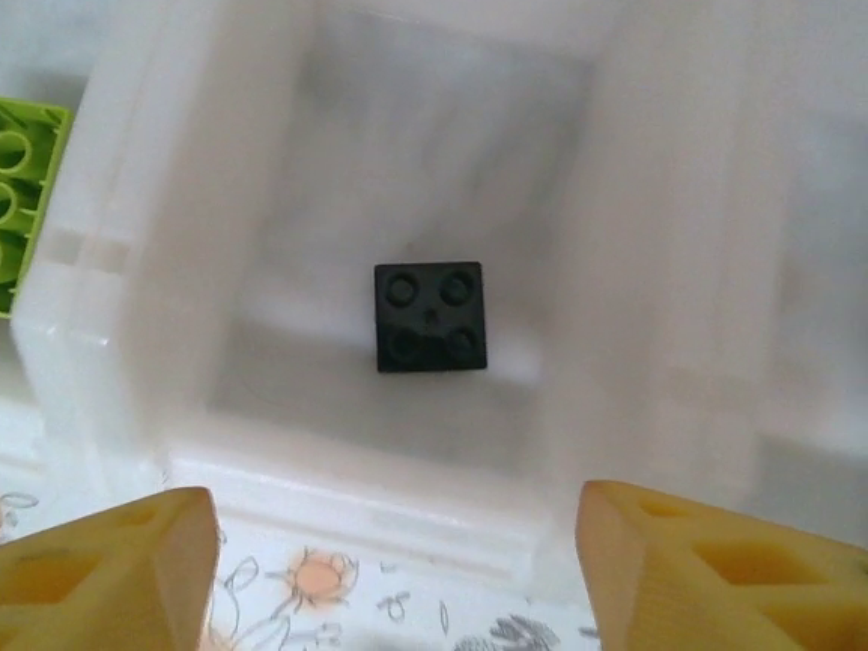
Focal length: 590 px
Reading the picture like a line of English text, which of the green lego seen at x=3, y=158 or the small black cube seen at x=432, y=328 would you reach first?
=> the green lego
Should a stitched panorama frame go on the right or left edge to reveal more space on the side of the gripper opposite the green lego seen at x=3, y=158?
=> right
